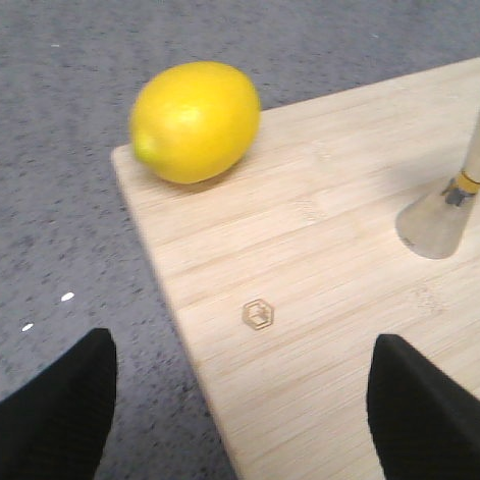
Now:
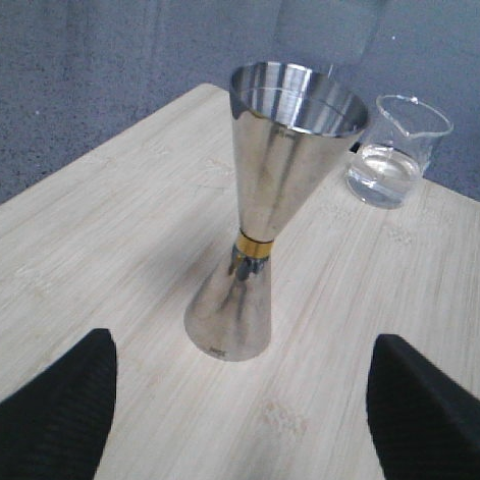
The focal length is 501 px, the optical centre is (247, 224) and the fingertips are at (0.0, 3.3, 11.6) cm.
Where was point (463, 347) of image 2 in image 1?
out of view
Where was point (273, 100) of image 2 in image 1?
out of view
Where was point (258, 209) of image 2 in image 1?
[476, 156]
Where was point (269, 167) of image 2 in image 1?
out of view
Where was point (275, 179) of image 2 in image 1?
out of view
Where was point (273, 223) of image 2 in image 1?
out of view
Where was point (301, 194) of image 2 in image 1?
out of view
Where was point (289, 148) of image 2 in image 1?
out of view
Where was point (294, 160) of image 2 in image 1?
out of view
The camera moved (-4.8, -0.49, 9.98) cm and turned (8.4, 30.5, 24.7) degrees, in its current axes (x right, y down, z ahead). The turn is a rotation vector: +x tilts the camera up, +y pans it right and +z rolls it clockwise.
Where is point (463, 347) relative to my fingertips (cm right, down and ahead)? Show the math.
In image 1: out of view, so can't triangulate
Depth ≈ 25.5 cm
Right of the camera = (x - centre x) · depth / focal length = (463 - 247) · 25.5 / 501 = 11.0 cm
Down from the camera = (y - centre y) · depth / focal length = (347 - 224) · 25.5 / 501 = 6.3 cm
Offset = (right, down, depth) - fingertips = (11.0, 6.3, 25.5) - (0.0, 3.3, 11.6) = (11.0, 3.0, 13.9) cm
Between the fingers? no
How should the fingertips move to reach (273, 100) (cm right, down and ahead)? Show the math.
In image 1: out of view, so can't triangulate
Depth ≈ 18.0 cm
Right of the camera = (x - centre x) · depth / focal length = (273 - 247) · 18.0 / 501 = 0.9 cm
Down from the camera = (y - centre y) · depth / focal length = (100 - 224) · 18.0 / 501 = -4.5 cm
Offset = (right, down, depth) - fingertips = (0.9, -4.5, 18.0) - (0.0, 3.3, 11.6) = (0.9, -7.8, 6.4) cm
Between the fingers? no
